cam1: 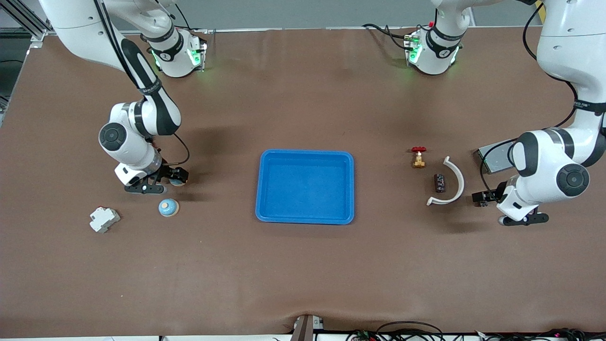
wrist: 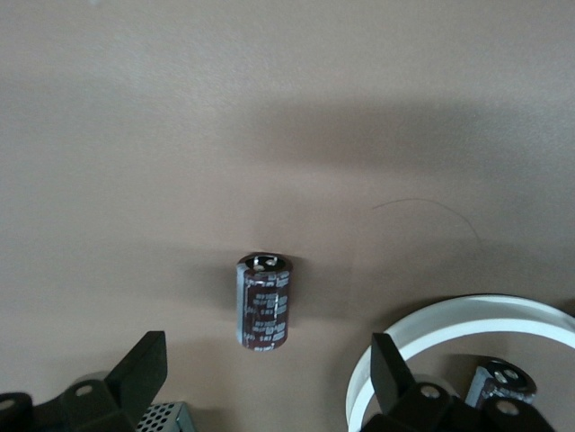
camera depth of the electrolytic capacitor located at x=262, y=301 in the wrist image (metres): 0.179
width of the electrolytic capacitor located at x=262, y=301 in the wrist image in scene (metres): 0.027
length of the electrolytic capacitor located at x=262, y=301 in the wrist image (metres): 0.054
